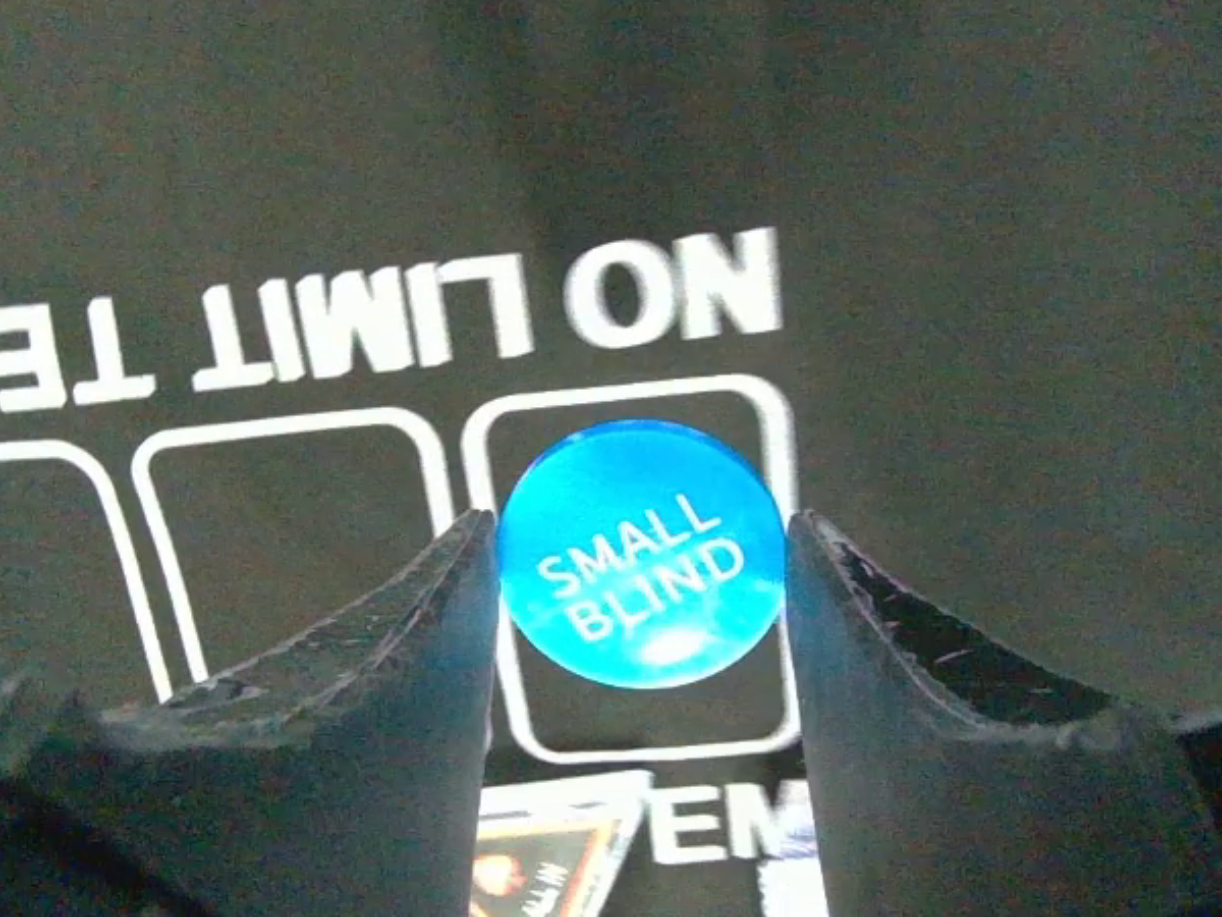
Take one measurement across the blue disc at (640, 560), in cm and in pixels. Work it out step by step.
Real size: about 4.2 cm
Edge pixels: (640, 420), (640, 687)
Size in pixels = 687 - 420 = 267 px
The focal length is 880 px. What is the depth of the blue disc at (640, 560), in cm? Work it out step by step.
Depth = focal length * real size / size in pixels = 880 * 4.2 / 267 = 13.8 cm
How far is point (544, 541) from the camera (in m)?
0.135
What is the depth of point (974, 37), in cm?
17.6
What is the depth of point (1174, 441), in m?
0.194
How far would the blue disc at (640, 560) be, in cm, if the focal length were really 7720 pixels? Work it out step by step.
Depth = focal length * real size / size in pixels = 7720 * 4.2 / 267 = 121.4 cm
